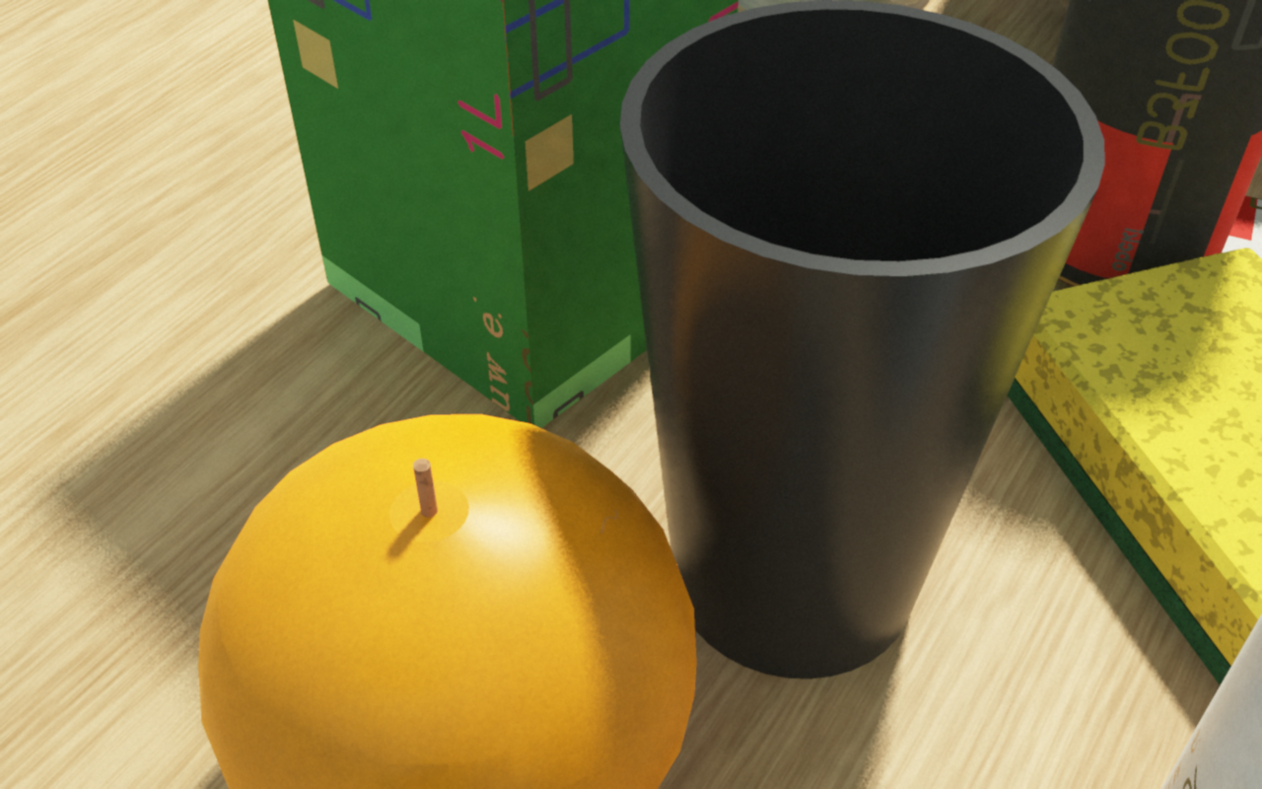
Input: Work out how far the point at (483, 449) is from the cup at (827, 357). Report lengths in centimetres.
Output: 5.6 cm
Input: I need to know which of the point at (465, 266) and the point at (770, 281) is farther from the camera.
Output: the point at (465, 266)
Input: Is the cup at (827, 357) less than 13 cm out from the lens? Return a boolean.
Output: false
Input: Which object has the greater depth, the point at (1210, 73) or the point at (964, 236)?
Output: the point at (1210, 73)
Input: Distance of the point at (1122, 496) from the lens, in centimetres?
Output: 28.0 cm
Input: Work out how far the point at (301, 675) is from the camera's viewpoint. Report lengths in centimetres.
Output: 18.7 cm
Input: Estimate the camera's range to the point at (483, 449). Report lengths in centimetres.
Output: 20.8 cm
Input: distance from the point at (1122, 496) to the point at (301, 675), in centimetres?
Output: 17.7 cm
